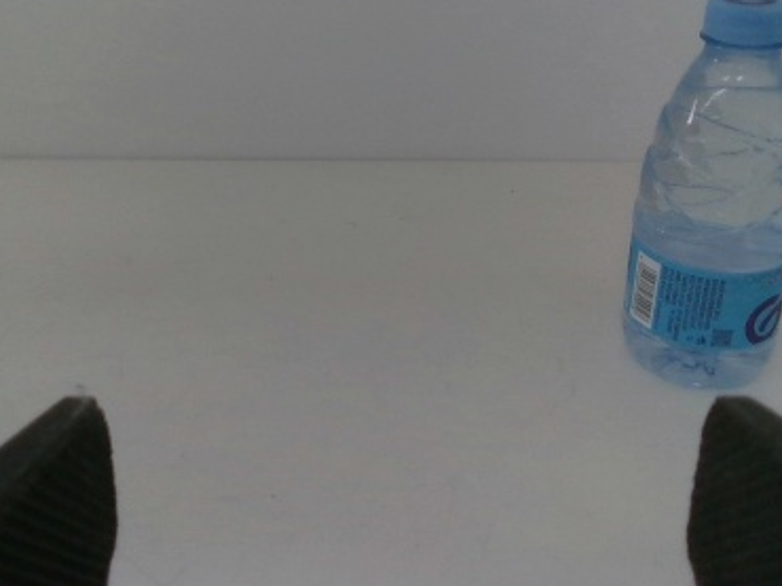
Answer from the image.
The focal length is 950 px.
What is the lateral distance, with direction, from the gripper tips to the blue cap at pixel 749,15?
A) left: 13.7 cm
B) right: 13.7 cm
B

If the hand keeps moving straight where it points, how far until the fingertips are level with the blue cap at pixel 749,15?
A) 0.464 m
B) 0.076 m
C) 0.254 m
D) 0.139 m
C

